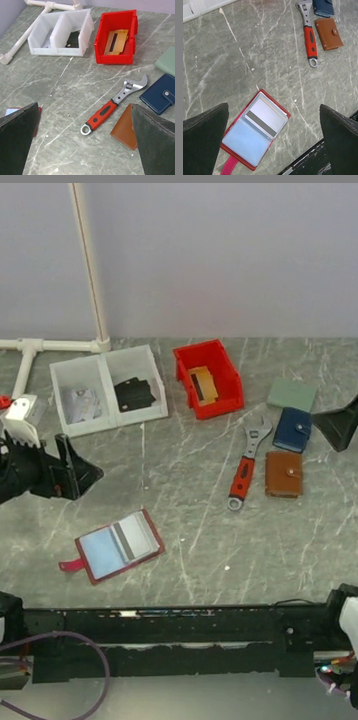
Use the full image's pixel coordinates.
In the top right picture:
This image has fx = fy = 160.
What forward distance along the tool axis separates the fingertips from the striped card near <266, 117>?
9.8 cm
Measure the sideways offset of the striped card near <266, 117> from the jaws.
Left 2.7 cm
